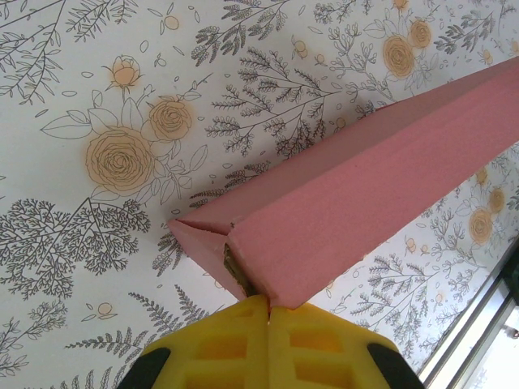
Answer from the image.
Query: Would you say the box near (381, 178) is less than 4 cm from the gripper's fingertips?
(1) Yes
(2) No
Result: (2)
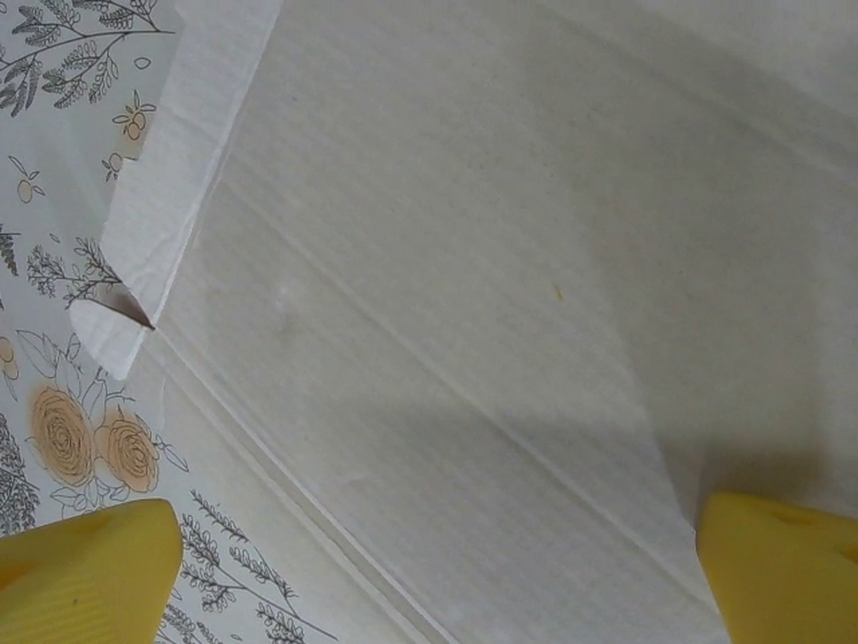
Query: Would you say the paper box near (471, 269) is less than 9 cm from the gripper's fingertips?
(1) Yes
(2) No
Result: (1)
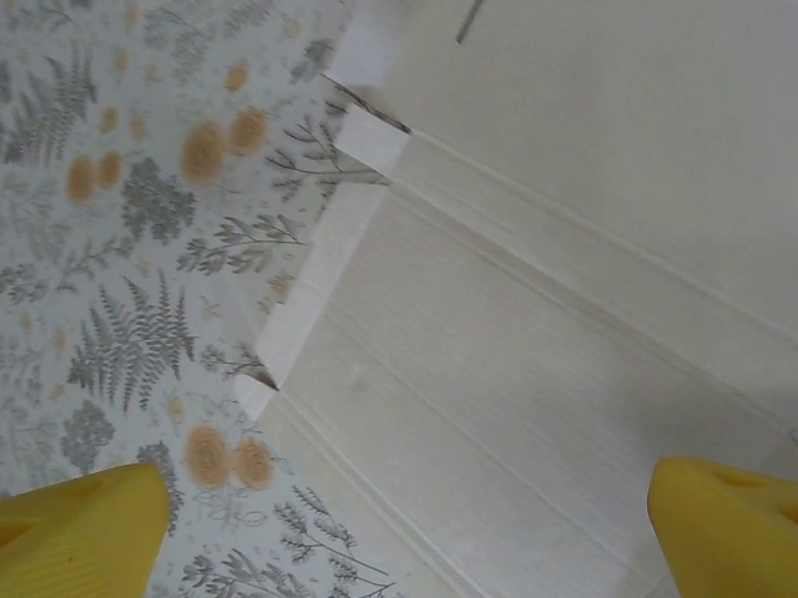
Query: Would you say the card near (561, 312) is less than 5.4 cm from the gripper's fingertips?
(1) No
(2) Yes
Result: (1)
